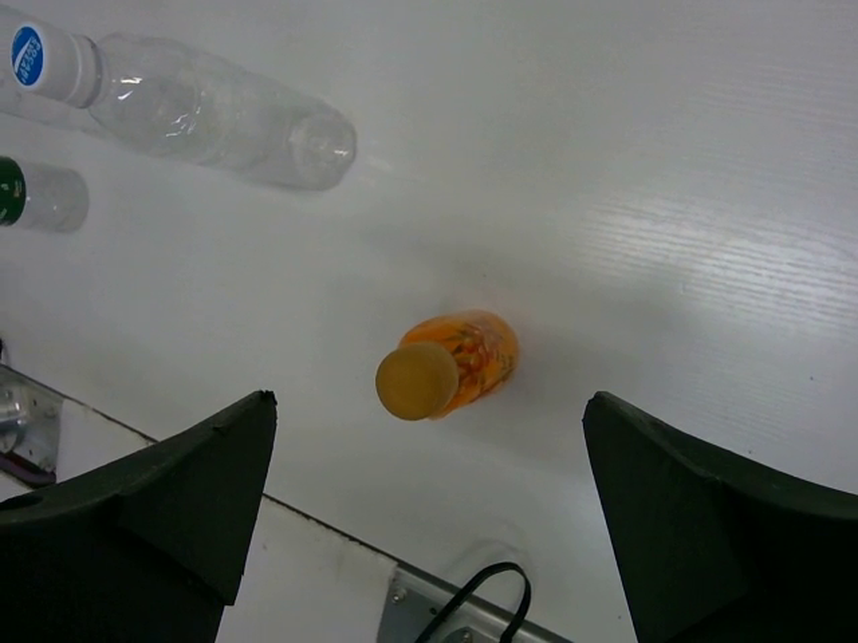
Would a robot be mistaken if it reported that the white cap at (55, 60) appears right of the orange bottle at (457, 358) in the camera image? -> Yes.
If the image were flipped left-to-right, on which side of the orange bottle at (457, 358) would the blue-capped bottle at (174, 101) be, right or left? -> Right.
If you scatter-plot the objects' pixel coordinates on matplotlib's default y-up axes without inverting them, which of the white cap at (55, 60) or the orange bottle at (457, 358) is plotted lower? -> The white cap.
